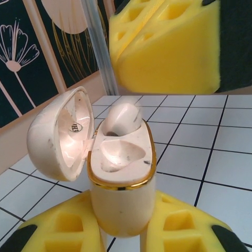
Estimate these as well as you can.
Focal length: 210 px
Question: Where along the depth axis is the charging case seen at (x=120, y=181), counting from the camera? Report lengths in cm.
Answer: The charging case seen at (x=120, y=181) appears at a camera distance of 5.7 centimetres.

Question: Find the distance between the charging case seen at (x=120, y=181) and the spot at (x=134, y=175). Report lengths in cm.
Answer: The spot at (x=134, y=175) lies at a distance from the charging case seen at (x=120, y=181) of about 0.4 centimetres.

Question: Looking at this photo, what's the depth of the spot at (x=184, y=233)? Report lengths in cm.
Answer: The distance from the camera to the spot at (x=184, y=233) is 6.0 centimetres.

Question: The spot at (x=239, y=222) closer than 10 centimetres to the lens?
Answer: Nope.

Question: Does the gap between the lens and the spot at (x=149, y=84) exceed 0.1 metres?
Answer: Nope.

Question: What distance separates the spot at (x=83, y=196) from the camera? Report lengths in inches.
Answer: Seen from the camera, the spot at (x=83, y=196) lies at a depth of 3.1 inches.

